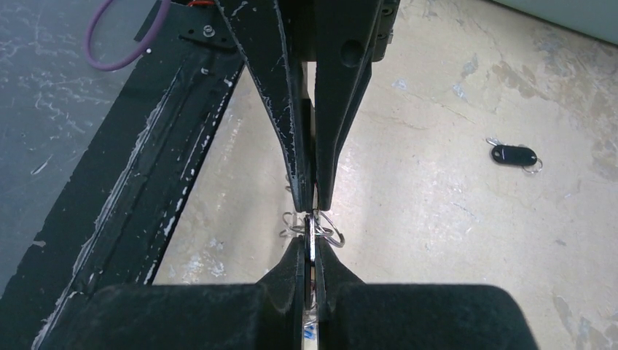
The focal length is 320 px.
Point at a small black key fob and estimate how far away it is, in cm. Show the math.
Pixel: (518, 156)
Opposite edges: (491, 153), (537, 158)
Apparent size = √((537 − 491)² + (158 − 153)²) = 46 px
Physical size ≈ 5.0 cm
Depth = focal length × physical size ÷ apparent size = 320 × 5.0 ÷ 46 = 34.8 cm
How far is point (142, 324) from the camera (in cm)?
3.2
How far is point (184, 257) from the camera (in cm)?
29.2
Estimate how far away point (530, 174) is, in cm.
33.8
